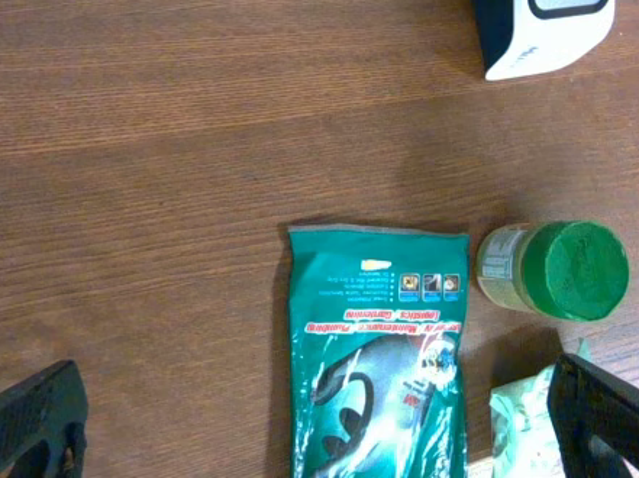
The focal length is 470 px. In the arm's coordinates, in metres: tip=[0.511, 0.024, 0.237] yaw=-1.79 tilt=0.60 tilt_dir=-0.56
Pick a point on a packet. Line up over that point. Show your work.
Packet: pixel (378, 277)
Spot straight below the gripper: (240, 298)
Gap right in the image ≈ 0.097 m
Gap up in the image ≈ 0.015 m
Image right, in the arm's axes = (cos(yaw), sin(yaw)) = (cos(-1.79), sin(-1.79)) = (-0.217, -0.976)
Image up, in the arm's axes = (-sin(yaw), cos(yaw)) = (0.976, -0.217)
Move = gap right × image right + gap up × image up = 0.097 × (-0.217, -0.976) + 0.015 × (0.976, -0.217) = (-0.006, -0.098) m
Target = tip + move = (0.511, 0.024) + (-0.006, -0.098) = (0.505, -0.074) m
Length of the move = √((-0.006)² + (-0.098)²) = 0.098 m
Already lined up (within 0.02 m)? 0.098 ≥ 0.02, so no
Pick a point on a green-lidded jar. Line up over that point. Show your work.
Green-lidded jar: pixel (552, 265)
Spot straight below the gripper: (240, 298)
Gap right in the image ≈ 0.191 m
Gap up in the image ≈ 0.025 m
Image right, in the arm's axes = (cos(yaw), sin(yaw)) = (cos(-1.79), sin(-1.79)) = (-0.217, -0.976)
Image up, in the arm's axes = (-sin(yaw), cos(yaw)) = (0.976, -0.217)
Move = gap right × image right + gap up × image up = 0.191 × (-0.217, -0.976) + 0.025 × (0.976, -0.217) = (-0.017, -0.192) m
Target = tip + move = (0.511, 0.024) + (-0.017, -0.192) = (0.494, -0.168) m
Length of the move = √((-0.017)² + (-0.192)²) = 0.193 m
Already lined up (within 0.02 m)? 0.193 ≥ 0.02, so no
